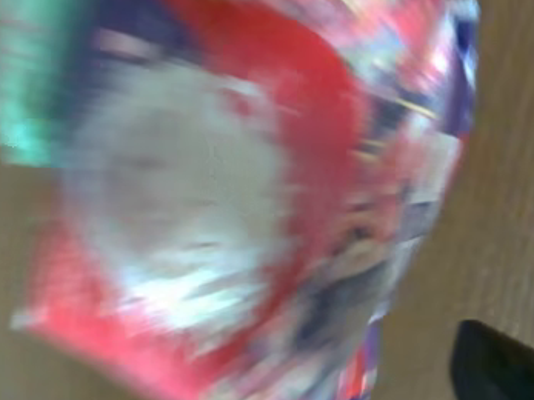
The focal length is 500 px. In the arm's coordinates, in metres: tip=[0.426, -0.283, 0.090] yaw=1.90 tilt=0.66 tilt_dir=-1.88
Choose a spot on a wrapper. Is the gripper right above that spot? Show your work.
Wrapper: at (214, 291)
Spot straight below the gripper: (269, 329)
Error right in the image: about -0.016 m
Error up in the image: about 0.008 m
Image right, in the arm's axes = (cos(yaw), sin(yaw)) = (cos(1.90), sin(1.90)) = (-0.323, 0.946)
Image up, in the arm's axes = (-sin(yaw), cos(yaw)) = (-0.946, -0.323)
Move = error right * image right + error up * image up = -0.016 * (-0.323, 0.946) + 0.008 * (-0.946, -0.323) = (-0.002, -0.018) m
Goal = tip + move = (0.426, -0.283) + (-0.002, -0.018) = (0.424, -0.301) m
Length of the move = sqrt((-0.002)^2 + (-0.018)^2) = 0.018 m
Lined up (within 0.02 m)? 0.018 < 0.02, so yes
